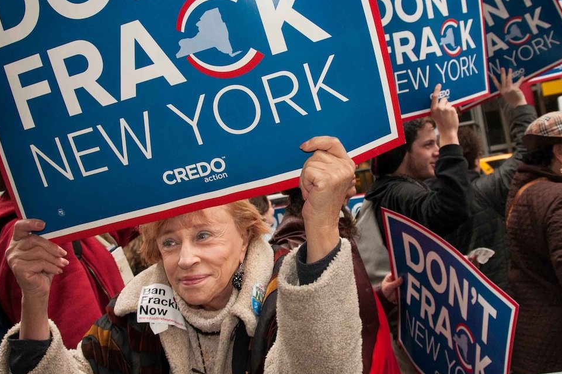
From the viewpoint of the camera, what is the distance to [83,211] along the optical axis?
1888 millimetres

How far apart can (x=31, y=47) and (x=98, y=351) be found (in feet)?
3.06

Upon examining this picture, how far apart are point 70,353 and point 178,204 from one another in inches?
29.9

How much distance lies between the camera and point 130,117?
1831 millimetres

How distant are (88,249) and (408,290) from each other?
4.54ft

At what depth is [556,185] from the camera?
298 centimetres

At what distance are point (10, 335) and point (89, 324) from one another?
1.77ft

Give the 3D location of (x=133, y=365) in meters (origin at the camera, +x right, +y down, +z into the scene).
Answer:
(-0.44, 0.53, 2.05)

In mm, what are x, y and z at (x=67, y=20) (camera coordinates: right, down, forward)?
(-586, -459, 1839)

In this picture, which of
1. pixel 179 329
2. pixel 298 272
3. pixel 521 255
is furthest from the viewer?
pixel 521 255

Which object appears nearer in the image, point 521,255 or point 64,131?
point 64,131

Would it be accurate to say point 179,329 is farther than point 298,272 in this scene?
Yes

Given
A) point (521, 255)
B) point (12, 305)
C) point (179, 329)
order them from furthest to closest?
point (521, 255)
point (12, 305)
point (179, 329)

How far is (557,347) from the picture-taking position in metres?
2.99

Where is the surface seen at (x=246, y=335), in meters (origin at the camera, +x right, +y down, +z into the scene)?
(-0.10, 0.43, 1.97)

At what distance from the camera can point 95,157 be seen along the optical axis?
1.87 meters

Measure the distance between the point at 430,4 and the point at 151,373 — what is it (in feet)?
8.52

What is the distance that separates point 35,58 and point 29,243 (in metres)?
0.53

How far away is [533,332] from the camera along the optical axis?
3.06 meters

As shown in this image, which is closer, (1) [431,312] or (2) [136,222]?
(2) [136,222]

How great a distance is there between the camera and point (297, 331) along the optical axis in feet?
5.39

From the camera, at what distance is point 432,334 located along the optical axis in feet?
9.05

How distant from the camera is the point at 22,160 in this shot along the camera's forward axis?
1.94 meters
